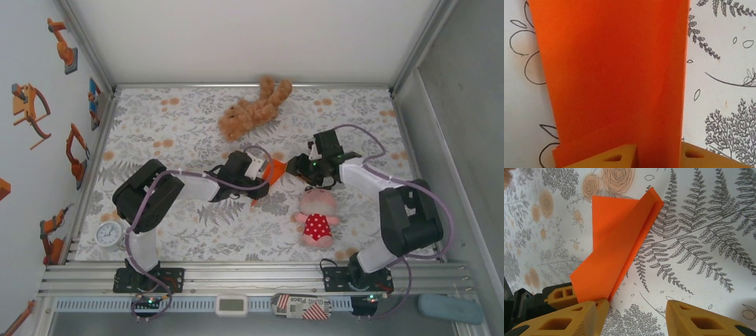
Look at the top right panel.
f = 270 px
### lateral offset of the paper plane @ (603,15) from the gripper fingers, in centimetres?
1.8 cm to the left.

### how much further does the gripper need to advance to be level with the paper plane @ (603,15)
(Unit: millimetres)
24 mm.

